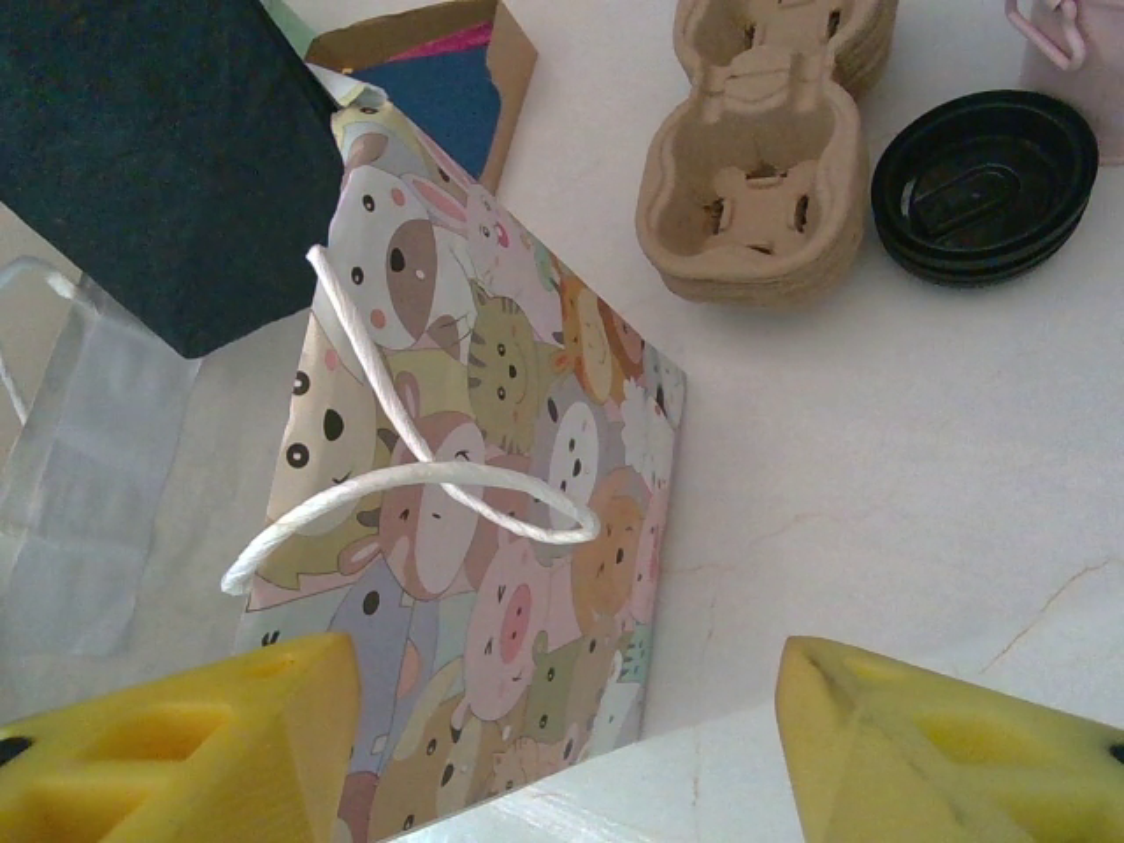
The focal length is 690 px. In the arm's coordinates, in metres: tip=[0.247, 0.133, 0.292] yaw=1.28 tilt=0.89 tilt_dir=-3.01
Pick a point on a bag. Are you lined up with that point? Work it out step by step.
Bag: pixel (504, 645)
Going straight down, the gripper lands at: (829, 657)
Error right in the image ≈ -0.085 m
Error up in the image ≈ 0.004 m
Image right, in the arm's axes = (cos(yaw), sin(yaw)) = (cos(1.28), sin(1.28)) = (0.287, 0.958)
Image up, in the arm's axes = (-sin(yaw), cos(yaw)) = (-0.958, 0.287)
Move = error right * image right + error up * image up = -0.085 * (0.287, 0.958) + 0.004 * (-0.958, 0.287) = (-0.028, -0.080) m
Goal = tip + move = (0.247, 0.133) + (-0.028, -0.080) = (0.219, 0.053) m
Distance to move = sqrt((-0.028)^2 + (-0.080)^2) = 0.085 m
Lined up (within 0.02 m)? 0.085 >= 0.02, so no
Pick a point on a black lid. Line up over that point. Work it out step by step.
Black lid: pixel (980, 188)
Going straight down, the gripper lands at: (829, 657)
Error right in the image ≈ 0.097 m
Error up in the image ≈ 0.216 m
Image right, in the arm's axes = (cos(yaw), sin(yaw)) = (cos(1.28), sin(1.28)) = (0.287, 0.958)
Image up, in the arm's axes = (-sin(yaw), cos(yaw)) = (-0.958, 0.287)
Move = error right * image right + error up * image up = 0.097 * (0.287, 0.958) + 0.216 * (-0.958, 0.287) = (-0.179, 0.155) m
Goal = tip + move = (0.247, 0.133) + (-0.179, 0.155) = (0.068, 0.288) m
Distance to move = sqrt((-0.179)^2 + 0.155^2) = 0.237 m
Lined up before the move (within 0.02 m)? 0.237 >= 0.02, so no
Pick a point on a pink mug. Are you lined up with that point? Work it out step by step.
Pink mug: pixel (1075, 51)
Going straight down, the gripper lands at: (829, 657)
Error right in the image ≈ 0.131 m
Error up in the image ≈ 0.236 m
Image right, in the arm's axes = (cos(yaw), sin(yaw)) = (cos(1.28), sin(1.28)) = (0.287, 0.958)
Image up, in the arm's axes = (-sin(yaw), cos(yaw)) = (-0.958, 0.287)
Move = error right * image right + error up * image up = 0.131 * (0.287, 0.958) + 0.236 * (-0.958, 0.287) = (-0.188, 0.193) m
Goal = tip + move = (0.247, 0.133) + (-0.188, 0.193) = (0.059, 0.326) m
Distance to move = sqrt((-0.188)^2 + 0.193^2) = 0.269 m
Lined up (within 0.02 m)? 0.269 >= 0.02, so no
